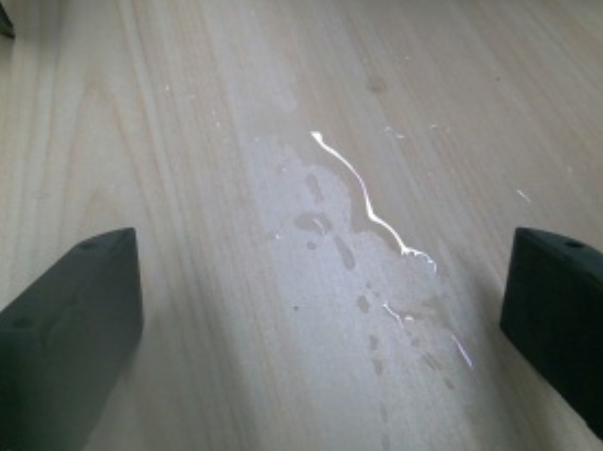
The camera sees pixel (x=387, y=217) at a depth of 0.12 m.
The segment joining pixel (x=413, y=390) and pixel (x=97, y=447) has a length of 0.06 m.
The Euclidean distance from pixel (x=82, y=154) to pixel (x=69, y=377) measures 0.08 m.
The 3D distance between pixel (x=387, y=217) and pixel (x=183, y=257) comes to 0.05 m.
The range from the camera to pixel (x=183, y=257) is 0.11 m.
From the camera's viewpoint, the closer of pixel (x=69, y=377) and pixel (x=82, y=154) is pixel (x=69, y=377).
